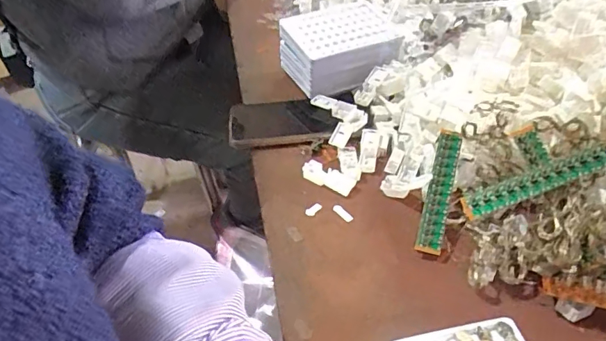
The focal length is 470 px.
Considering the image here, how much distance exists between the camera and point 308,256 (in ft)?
1.384

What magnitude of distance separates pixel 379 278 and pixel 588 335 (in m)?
0.164

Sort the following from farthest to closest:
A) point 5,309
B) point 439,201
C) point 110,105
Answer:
point 110,105, point 439,201, point 5,309

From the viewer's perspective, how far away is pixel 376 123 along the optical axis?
1.847 ft

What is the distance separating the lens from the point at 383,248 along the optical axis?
415mm

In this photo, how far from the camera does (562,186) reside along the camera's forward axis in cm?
38.0

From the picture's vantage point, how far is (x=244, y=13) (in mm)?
841

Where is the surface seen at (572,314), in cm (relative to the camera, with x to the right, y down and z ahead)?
(20.7, 11.0, 35.1)

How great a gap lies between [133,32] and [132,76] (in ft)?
0.276

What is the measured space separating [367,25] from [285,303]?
0.393 meters

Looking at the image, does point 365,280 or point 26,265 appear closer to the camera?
point 26,265

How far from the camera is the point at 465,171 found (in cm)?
47.6

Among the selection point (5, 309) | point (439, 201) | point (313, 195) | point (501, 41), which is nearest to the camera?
point (5, 309)

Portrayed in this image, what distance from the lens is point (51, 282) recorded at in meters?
0.212

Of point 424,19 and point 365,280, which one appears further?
point 424,19

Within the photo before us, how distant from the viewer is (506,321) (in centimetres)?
33.0

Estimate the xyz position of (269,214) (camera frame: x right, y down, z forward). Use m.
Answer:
(-0.033, 0.043, 0.460)

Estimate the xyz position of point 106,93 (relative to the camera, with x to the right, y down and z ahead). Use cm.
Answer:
(-36.8, -14.4, 89.2)

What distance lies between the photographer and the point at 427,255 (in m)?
0.406

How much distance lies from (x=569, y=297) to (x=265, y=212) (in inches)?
10.63

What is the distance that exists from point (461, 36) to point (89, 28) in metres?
0.629

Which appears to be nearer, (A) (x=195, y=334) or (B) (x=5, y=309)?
(B) (x=5, y=309)

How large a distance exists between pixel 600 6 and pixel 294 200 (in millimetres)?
408
